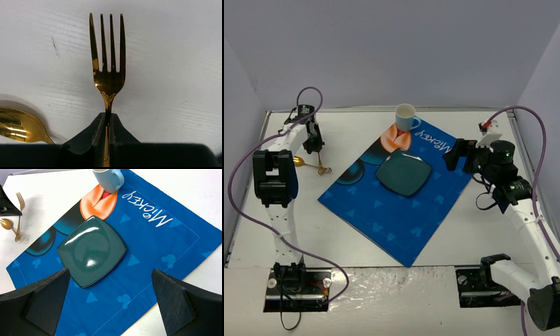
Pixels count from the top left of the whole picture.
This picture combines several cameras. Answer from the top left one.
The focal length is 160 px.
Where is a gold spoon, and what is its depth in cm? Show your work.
Position in the image: (14, 124)
Endpoints: (14, 139), (23, 112)
Span in pixels = √((23 - 14)² + (139 - 112)²) = 28 px
Physical span ≈ 3.0 cm
Distance from the camera = focal length × physical span / span in pixels = 160 × 3.0 / 28 = 17.1 cm
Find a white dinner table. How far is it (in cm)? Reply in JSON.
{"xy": [181, 58], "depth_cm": 16.0}
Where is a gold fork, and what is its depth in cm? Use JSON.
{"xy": [109, 80], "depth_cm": 13.5}
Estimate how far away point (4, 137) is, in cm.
18.0
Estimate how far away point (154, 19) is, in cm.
14.6
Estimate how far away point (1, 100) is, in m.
0.165
